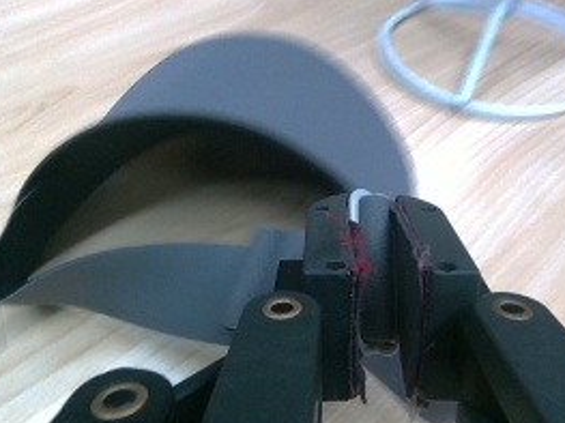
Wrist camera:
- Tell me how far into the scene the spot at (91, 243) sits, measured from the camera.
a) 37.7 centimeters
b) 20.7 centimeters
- b)
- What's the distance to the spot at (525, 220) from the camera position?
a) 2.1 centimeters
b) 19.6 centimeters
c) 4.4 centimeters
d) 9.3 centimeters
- b)
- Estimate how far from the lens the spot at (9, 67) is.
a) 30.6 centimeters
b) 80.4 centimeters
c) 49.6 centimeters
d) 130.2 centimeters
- a)
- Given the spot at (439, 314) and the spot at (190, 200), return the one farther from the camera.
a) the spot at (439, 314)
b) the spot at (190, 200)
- b)
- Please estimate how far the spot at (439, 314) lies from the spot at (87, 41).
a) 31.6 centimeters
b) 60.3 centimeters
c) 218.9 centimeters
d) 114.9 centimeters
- a)
